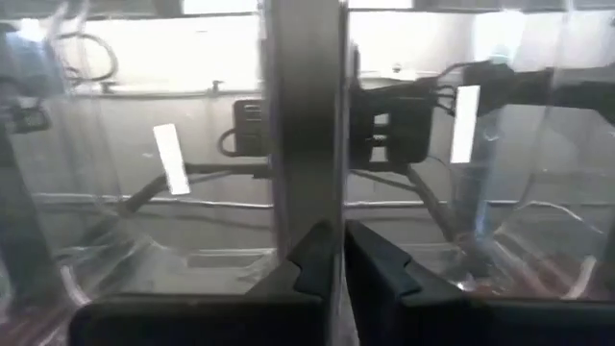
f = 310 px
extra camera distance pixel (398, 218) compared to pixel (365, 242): 3.7 inches.
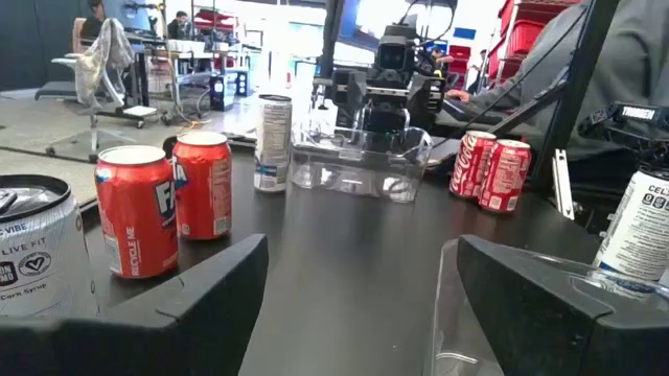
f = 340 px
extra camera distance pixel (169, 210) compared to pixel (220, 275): 10.2 inches.
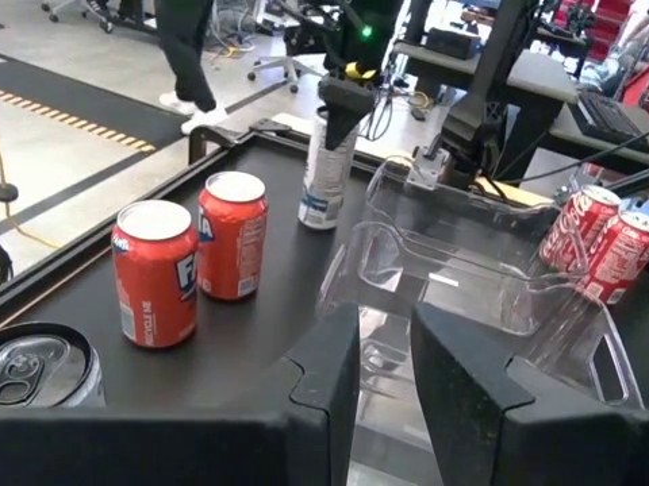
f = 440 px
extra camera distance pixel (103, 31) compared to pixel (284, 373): 179.7 inches.
